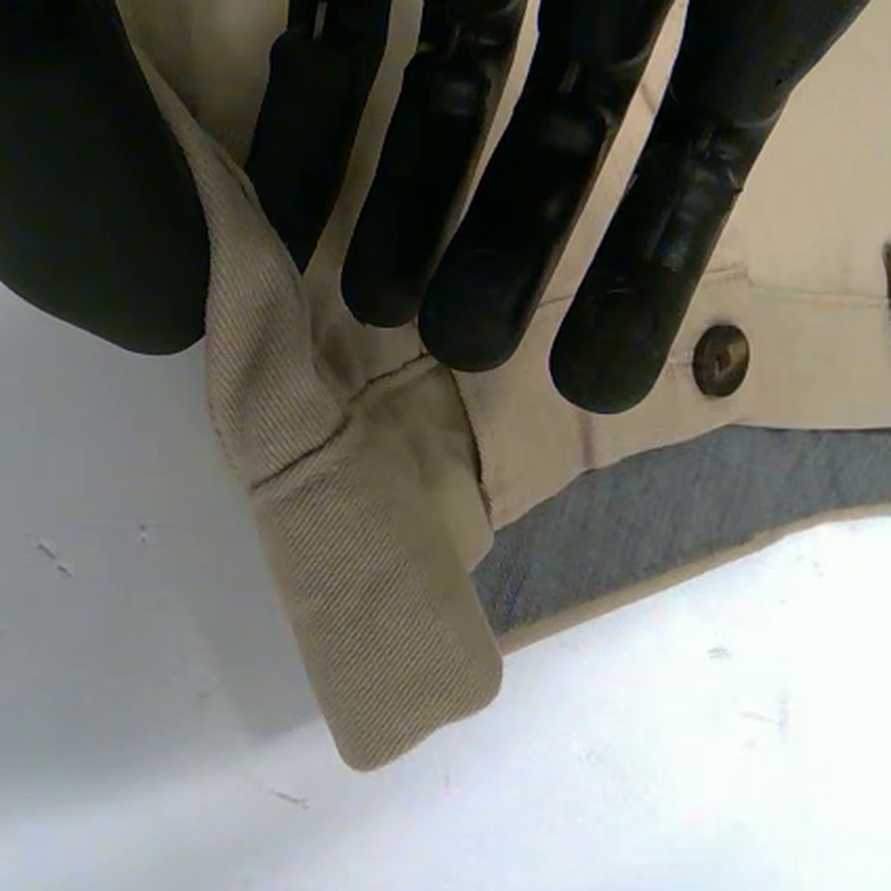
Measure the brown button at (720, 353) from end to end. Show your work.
Real size ~ 1.9 cm
Opposite edges: (720, 324), (720, 396)
Size in the image = 396 - 324 = 72 px
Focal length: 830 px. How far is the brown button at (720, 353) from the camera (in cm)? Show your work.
Distance from the camera = focal length * real size / size in the image = 830 * 1.9 / 72 = 21.9 cm
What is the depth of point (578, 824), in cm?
18.0
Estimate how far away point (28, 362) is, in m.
0.151
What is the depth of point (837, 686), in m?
0.224
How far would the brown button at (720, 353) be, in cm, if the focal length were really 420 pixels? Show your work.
Distance from the camera = focal length * real size / size in the image = 420 * 1.9 / 72 = 11.1 cm
